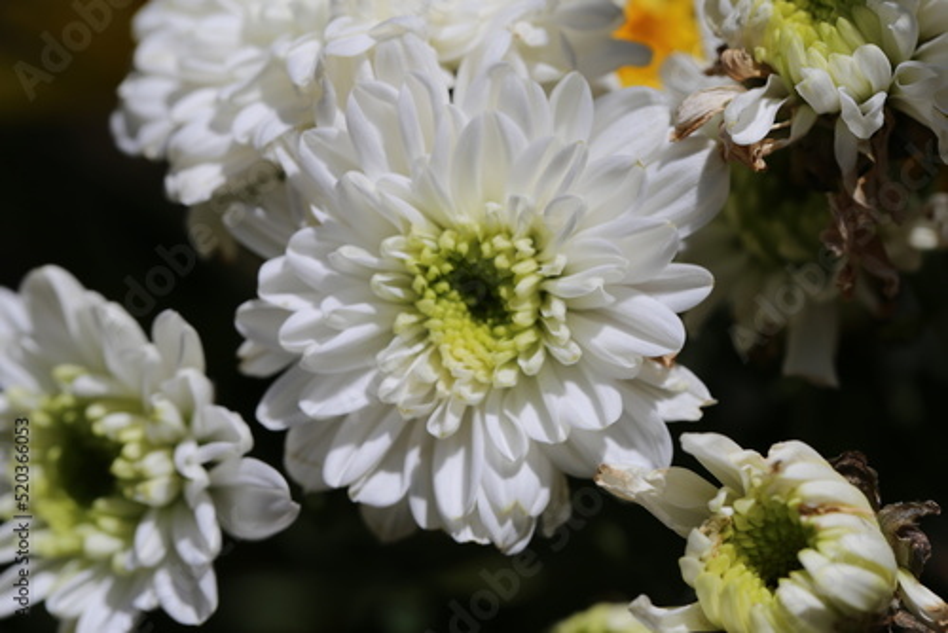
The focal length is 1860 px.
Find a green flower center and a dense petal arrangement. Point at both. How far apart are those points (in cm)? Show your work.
Green flower center: at (95, 474), depth ≈ 22.0 cm
Dense petal arrangement: at (484, 300), depth ≈ 21.0 cm
Gap in the image plane ≈ 5.0 cm
Depth gap = 22.0 - 21.0 = 1.0 cm
Straight-line distance = √(gap in the image plane² + depth gap²) = √(5.0² + 1.0²) = 5.1 cm
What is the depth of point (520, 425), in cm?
20.1
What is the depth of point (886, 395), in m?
0.25
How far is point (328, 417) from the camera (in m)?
0.21
